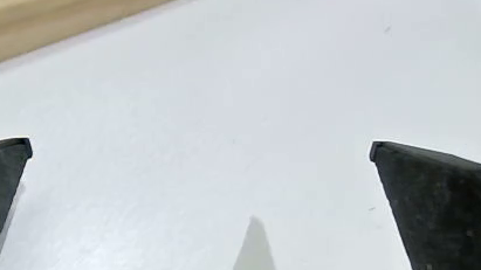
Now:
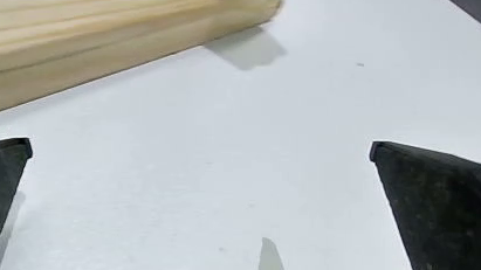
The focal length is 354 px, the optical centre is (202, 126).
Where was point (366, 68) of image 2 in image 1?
[394, 41]
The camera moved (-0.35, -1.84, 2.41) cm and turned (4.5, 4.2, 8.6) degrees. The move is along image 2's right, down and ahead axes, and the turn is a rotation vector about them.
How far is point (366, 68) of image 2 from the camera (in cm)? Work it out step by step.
In image 1: (394, 41)
Lens distortion: small
With the camera's turn undone = (394, 41) rotated by (-4.5, -4.2, -8.6) degrees = (347, 48)
Disparity in y = 48 − 68 = -20 px
Pixels from centre = 48 − 126 = -78 px
Depth = (focal length × move down − pixels from centre × move ahead) ÷ disparity = (354 × (-1.84) − (-78) × 2.41) ÷ (-20) = (-651.36 − (-187.98)) ÷ (-20) = -463.38 ÷ (-20) = 23.2 cm
